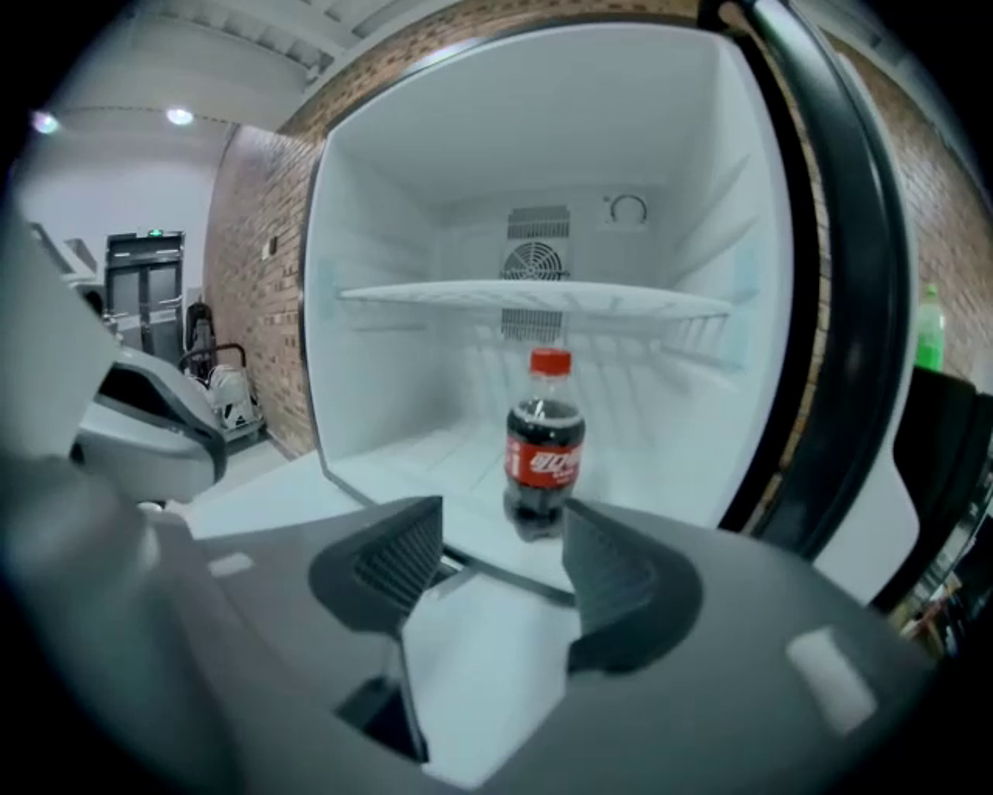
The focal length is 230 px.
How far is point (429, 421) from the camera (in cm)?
38.8
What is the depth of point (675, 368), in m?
0.191
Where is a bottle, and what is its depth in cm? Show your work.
Location: (546, 429)
Edge pixels: (506, 441), (580, 446)
Apparent span = sqrt((580 - 506)^2 + (446 - 441)^2) = 74 px
True span: about 5.3 cm
Depth = focal length * true span / apparent span = 230 * 5.3 / 74 = 16.5 cm
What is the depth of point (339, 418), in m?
0.261
